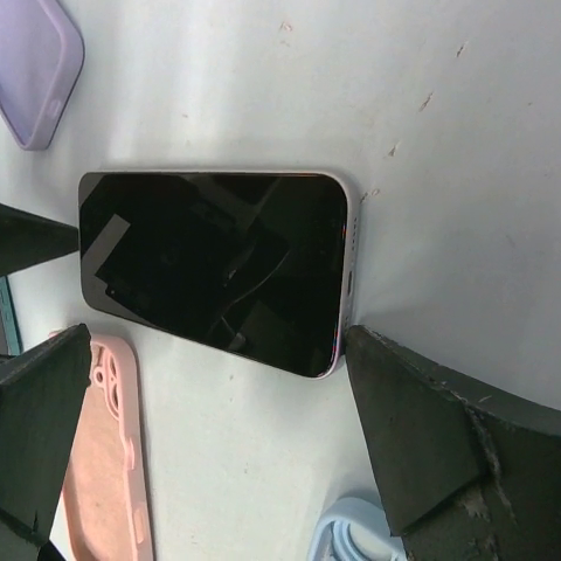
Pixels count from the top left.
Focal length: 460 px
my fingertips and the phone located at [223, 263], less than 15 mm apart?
Nope
